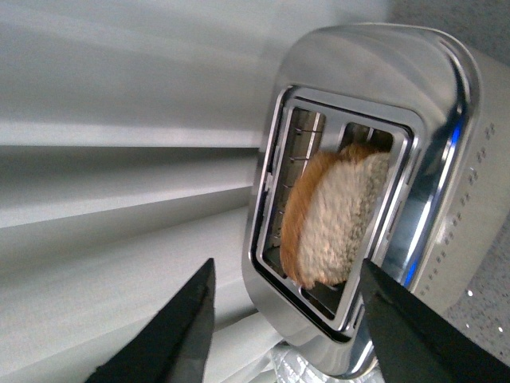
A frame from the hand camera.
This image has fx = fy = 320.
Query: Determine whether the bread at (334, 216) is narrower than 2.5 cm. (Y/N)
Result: N.
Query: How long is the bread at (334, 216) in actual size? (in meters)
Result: 0.106 m.
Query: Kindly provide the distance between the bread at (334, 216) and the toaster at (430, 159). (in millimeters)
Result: 64 mm.
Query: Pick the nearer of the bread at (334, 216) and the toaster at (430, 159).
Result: The toaster.
